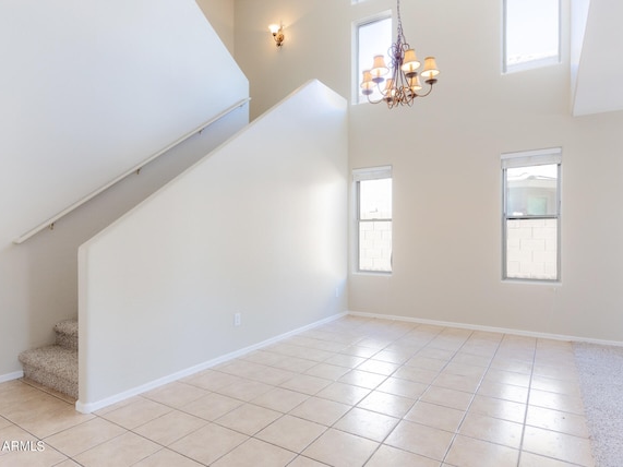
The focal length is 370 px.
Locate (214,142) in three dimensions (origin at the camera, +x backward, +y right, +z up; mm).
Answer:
(-4932, -1279, 1201)

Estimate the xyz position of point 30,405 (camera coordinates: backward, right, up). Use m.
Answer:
(-2.63, -1.96, -1.20)

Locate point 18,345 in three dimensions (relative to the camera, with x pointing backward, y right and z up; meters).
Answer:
(-3.12, -2.43, -0.93)

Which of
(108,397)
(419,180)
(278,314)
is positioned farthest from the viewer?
(419,180)

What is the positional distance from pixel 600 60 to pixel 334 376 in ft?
11.1

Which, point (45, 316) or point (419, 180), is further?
point (419, 180)

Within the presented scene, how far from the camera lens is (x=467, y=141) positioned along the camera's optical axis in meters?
4.69

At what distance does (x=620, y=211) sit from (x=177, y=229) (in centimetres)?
446

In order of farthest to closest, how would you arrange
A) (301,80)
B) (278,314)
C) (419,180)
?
(301,80)
(419,180)
(278,314)

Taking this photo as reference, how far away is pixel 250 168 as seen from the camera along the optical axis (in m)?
3.82

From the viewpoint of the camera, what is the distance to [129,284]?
9.01 ft

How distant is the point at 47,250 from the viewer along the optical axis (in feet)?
10.8

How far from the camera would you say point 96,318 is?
2.54 meters

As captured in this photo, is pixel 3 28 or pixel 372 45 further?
pixel 372 45

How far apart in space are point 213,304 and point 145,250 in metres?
0.86

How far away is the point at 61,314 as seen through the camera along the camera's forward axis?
342 cm

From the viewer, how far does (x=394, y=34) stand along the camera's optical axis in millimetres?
5251

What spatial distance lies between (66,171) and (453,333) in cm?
446

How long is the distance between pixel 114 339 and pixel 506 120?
468cm

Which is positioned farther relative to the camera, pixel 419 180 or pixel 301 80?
pixel 301 80

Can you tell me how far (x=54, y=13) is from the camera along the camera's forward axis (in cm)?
327

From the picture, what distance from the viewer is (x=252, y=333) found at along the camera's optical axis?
3.86m

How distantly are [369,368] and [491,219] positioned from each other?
2.49 metres
